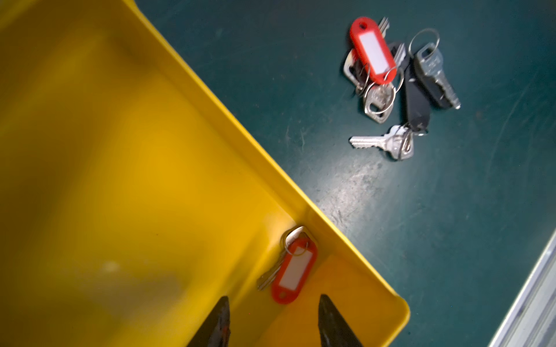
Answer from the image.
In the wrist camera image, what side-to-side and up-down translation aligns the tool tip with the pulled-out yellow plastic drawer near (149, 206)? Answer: 8.0 cm left and 2.0 cm up in the gripper frame.
